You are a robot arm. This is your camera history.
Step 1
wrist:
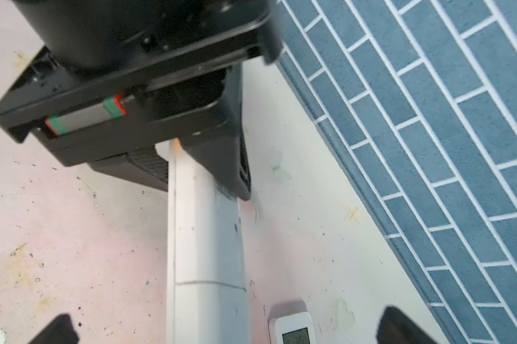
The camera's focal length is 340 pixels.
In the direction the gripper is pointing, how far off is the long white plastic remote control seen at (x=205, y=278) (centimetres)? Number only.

2.7

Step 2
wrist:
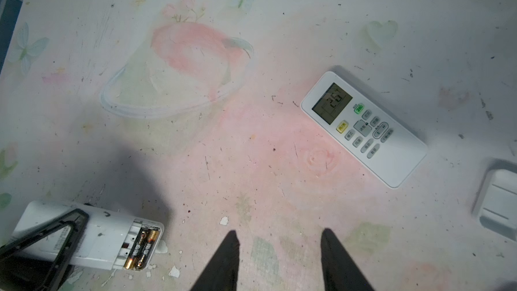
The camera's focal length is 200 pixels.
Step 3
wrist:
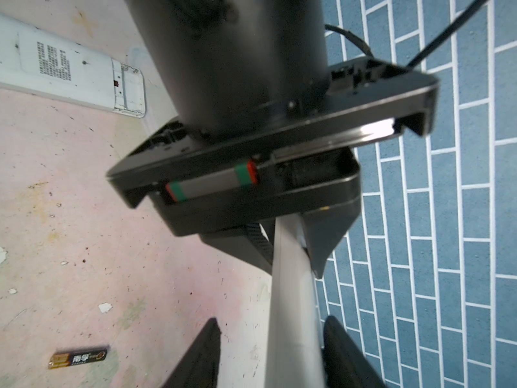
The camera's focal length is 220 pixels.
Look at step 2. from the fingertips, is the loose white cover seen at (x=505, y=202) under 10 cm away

nope

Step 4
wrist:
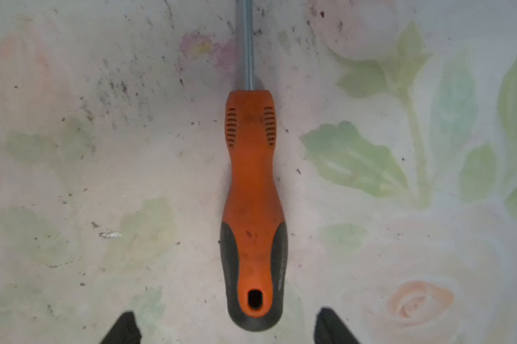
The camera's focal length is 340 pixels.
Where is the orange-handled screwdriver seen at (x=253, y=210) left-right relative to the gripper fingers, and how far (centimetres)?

1.5 to the right

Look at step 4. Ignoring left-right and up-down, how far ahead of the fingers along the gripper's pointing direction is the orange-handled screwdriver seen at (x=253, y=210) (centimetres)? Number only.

5.4

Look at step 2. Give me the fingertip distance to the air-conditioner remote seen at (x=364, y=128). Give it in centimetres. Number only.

15.5

